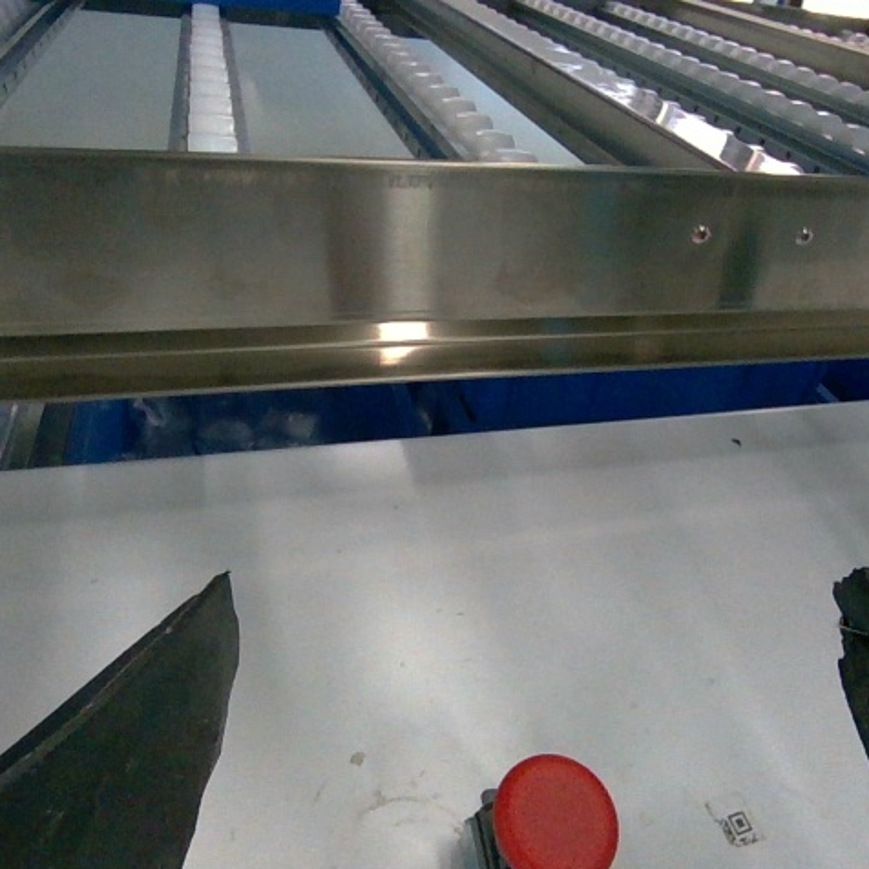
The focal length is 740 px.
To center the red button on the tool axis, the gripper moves 1.5 centimeters right and 12.9 centimeters down.
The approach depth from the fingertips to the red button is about 5.8 centimeters.
